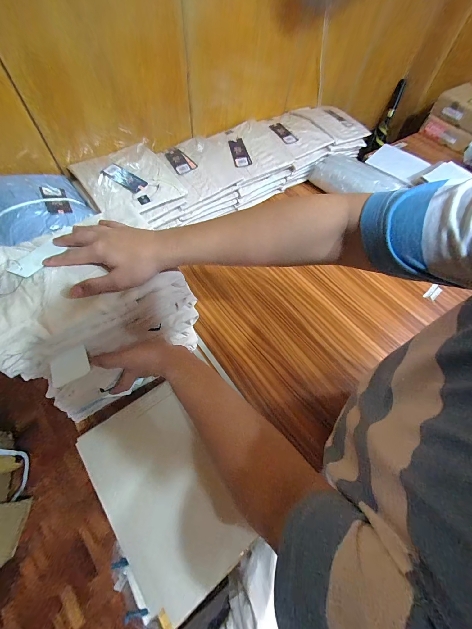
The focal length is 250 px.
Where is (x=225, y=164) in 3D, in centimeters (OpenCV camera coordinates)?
(-2.9, -44.3, 72.3)

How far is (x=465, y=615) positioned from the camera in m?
0.125

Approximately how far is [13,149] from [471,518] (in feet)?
2.963

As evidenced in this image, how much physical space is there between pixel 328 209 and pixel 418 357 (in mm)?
190

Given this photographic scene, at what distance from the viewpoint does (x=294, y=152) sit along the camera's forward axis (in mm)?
791

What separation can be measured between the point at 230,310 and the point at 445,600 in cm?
54.0

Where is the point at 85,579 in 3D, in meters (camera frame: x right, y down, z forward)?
(-0.590, 1.038, 0.983)

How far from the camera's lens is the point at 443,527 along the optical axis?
15.2cm

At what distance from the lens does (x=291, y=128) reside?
2.754 feet

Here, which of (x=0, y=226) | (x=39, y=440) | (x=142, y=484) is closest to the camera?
(x=142, y=484)

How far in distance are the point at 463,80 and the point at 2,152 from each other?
1802 millimetres

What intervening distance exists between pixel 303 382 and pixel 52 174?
803 mm

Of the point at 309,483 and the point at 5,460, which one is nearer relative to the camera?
the point at 309,483

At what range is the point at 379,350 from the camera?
0.604m

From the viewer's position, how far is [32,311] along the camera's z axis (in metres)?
0.315

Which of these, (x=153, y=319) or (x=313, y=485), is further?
(x=153, y=319)

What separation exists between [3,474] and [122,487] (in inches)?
38.07

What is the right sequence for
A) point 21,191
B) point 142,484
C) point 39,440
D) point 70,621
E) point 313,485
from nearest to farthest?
point 313,485, point 142,484, point 21,191, point 70,621, point 39,440

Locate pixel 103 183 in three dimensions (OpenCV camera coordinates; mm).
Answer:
(-320, -316, 593)

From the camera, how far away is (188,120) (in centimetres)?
77.1

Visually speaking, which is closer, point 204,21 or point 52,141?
point 52,141

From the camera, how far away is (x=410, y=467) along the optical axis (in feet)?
0.624

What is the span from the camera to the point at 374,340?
624mm
